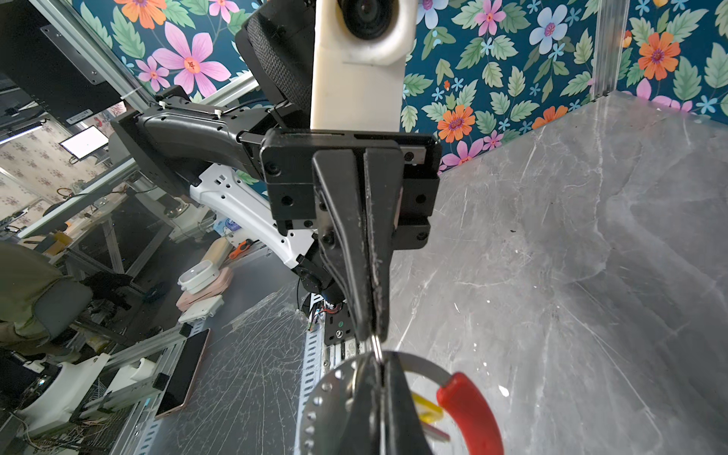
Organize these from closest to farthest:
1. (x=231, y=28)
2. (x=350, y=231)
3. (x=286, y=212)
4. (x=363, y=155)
1. (x=350, y=231)
2. (x=363, y=155)
3. (x=286, y=212)
4. (x=231, y=28)

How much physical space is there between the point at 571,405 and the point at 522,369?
0.183 feet

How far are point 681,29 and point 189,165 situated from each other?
890mm

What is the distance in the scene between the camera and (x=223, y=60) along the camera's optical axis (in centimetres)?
55.4

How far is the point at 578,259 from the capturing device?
40.0cm

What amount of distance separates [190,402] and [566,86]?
1.127 m

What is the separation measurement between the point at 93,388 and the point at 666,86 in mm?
1521

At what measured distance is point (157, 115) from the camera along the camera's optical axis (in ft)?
0.937

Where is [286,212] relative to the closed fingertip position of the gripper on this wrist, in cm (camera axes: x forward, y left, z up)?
(5.7, 5.5, 5.5)

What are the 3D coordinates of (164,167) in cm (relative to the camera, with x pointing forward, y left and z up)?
(34.8, 29.7, 6.7)

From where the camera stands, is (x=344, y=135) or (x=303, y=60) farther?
(x=303, y=60)

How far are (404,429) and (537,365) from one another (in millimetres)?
362

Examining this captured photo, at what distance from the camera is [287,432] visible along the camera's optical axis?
405 millimetres

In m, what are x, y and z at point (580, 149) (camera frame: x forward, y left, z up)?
(0.550, -0.425, 0.140)

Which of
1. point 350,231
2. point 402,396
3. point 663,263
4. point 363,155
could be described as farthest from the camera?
point 663,263

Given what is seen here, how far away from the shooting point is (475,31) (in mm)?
586

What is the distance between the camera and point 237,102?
0.592m

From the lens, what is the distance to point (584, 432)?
0.278 m

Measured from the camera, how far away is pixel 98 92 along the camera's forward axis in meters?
0.610

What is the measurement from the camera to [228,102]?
57.4cm

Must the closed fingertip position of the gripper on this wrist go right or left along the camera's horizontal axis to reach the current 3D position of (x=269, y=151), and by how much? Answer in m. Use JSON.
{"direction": "left", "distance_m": 0.054}

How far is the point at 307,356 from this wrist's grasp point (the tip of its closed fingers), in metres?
0.455

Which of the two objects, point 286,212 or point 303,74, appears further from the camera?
point 303,74

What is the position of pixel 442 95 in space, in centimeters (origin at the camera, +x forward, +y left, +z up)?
(65.8, -15.5, 29.8)

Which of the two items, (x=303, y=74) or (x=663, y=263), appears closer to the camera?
(x=303, y=74)

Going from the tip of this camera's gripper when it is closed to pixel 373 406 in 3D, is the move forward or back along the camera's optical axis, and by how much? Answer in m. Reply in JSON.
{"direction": "back", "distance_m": 0.026}

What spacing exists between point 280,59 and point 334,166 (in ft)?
0.333
